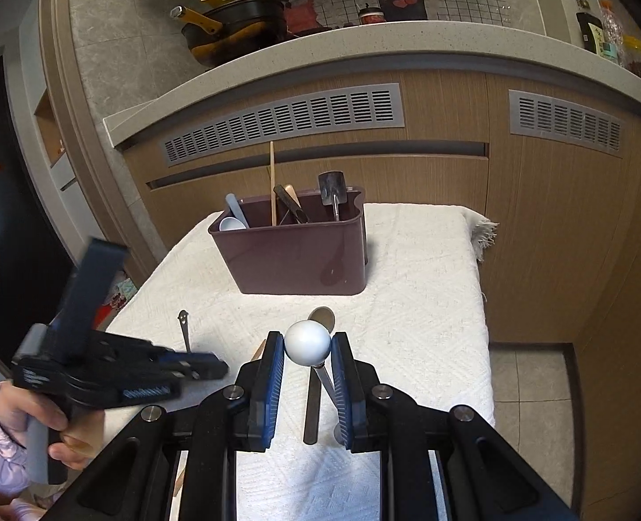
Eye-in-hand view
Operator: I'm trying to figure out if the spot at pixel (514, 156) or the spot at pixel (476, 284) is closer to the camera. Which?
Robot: spot at pixel (476, 284)
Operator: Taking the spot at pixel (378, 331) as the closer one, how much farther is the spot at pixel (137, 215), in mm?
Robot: 450
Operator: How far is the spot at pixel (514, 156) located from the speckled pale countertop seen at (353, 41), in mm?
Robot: 335
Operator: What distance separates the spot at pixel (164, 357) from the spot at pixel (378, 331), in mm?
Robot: 216
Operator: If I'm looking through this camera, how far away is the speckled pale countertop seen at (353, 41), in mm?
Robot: 327
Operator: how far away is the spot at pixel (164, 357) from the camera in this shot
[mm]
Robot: 202
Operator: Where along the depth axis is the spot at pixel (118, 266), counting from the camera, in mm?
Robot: 130
